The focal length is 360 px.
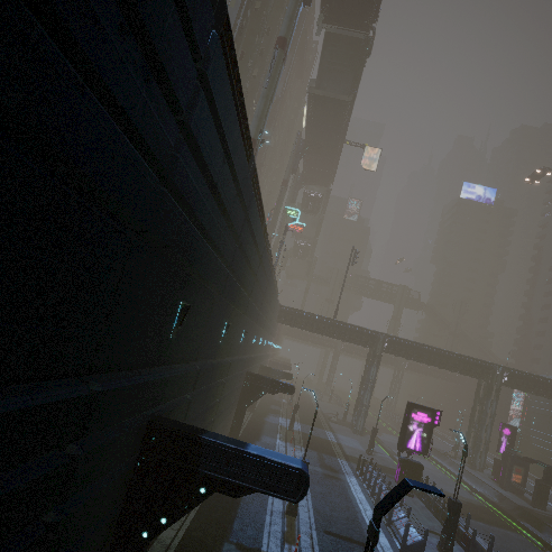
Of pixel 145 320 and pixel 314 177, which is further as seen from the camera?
pixel 314 177

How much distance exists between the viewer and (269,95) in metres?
30.1

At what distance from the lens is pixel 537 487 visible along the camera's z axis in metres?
30.2

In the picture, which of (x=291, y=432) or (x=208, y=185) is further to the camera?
(x=291, y=432)

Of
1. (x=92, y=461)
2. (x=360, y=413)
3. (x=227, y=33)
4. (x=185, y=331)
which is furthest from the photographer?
(x=360, y=413)

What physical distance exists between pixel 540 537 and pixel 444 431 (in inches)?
2106

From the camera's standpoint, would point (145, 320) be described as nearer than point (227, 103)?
Yes

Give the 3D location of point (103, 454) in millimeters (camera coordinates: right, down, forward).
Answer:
(-2882, 2996, 5701)

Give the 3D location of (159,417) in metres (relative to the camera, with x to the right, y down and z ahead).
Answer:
(-2.60, 3.18, 7.72)

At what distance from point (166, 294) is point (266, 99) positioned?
26533 millimetres

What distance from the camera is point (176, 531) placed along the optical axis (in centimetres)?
1190

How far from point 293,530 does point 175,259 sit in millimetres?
13448

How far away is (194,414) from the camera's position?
12527 millimetres

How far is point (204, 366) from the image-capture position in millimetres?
11730

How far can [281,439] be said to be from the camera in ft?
93.9

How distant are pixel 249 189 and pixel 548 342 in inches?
3420

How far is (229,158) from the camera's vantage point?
28.6ft

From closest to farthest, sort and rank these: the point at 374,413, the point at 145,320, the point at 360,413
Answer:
the point at 145,320 < the point at 360,413 < the point at 374,413

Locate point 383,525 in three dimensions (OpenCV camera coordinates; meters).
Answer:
(5.41, 12.69, 17.36)

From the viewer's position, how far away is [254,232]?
14.1 m

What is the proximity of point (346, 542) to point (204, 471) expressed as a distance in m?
11.4

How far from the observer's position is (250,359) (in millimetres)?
25672

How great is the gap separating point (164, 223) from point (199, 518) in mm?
12572
